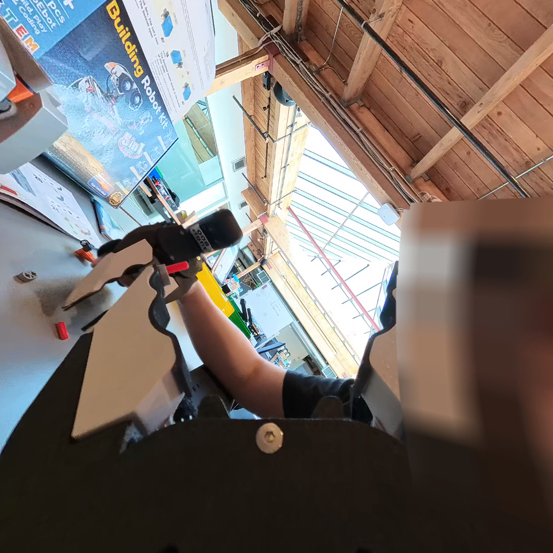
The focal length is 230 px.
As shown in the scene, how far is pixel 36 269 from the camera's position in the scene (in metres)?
0.21

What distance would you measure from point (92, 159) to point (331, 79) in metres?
3.61

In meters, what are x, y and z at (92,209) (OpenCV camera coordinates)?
(-0.351, -0.128, 0.443)

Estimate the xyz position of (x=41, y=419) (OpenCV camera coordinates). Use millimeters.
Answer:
(-58, 35, 58)

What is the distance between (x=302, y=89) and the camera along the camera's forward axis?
2.92m

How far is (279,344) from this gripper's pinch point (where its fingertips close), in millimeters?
2834

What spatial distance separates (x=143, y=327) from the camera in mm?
83

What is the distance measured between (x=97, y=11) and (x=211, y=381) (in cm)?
55.0

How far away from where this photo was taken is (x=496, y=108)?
1.92 meters

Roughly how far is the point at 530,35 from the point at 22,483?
2.89 metres

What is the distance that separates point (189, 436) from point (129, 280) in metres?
0.28

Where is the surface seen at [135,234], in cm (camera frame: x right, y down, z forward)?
(-15.7, -4.7, 25.8)

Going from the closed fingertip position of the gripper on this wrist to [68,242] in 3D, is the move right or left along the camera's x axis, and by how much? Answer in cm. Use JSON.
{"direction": "left", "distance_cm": 26.0}

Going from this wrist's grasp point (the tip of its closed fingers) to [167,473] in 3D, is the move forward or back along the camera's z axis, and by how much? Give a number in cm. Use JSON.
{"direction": "back", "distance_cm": 10.8}

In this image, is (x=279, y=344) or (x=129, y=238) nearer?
(x=129, y=238)

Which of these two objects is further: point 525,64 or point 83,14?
point 525,64

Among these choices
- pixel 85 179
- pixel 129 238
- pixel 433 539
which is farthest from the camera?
pixel 85 179

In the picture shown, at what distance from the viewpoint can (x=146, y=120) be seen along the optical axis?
0.44 metres

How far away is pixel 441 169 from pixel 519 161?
67.0 cm

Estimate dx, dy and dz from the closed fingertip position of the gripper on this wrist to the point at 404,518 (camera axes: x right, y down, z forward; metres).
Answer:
(0.023, 0.056, -0.113)

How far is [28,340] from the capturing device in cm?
16.3

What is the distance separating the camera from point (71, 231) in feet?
1.01

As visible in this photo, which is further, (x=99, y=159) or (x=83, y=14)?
(x=99, y=159)

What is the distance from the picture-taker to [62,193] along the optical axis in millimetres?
355

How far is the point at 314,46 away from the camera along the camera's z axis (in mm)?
3042

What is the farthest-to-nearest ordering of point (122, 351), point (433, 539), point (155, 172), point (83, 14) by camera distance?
point (155, 172), point (83, 14), point (122, 351), point (433, 539)

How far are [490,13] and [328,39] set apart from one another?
5.848ft
